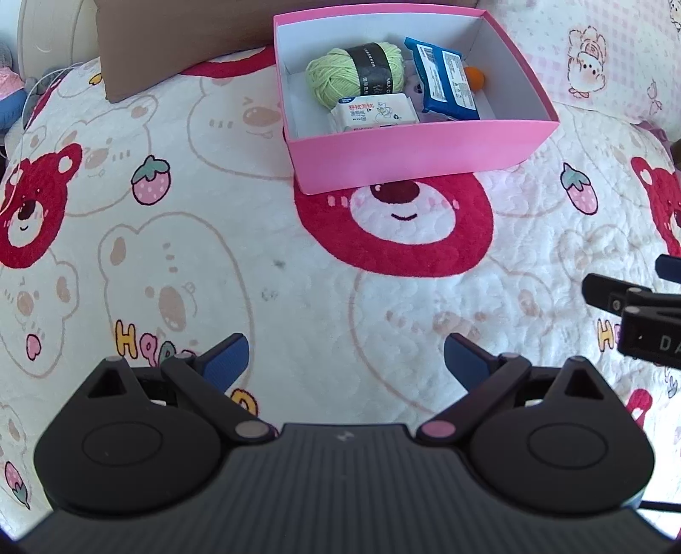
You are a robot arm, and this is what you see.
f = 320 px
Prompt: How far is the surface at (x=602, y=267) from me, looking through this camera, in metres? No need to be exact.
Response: 0.31 m.

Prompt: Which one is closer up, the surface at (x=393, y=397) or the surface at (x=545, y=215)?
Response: The surface at (x=393, y=397).

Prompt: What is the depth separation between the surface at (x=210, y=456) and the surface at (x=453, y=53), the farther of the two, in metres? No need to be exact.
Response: 0.29 m.

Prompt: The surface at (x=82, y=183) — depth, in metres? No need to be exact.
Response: 0.34 m.

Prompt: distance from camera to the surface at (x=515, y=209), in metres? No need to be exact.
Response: 0.34 m.

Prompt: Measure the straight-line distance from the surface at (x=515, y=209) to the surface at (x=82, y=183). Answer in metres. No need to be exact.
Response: 0.60 m.

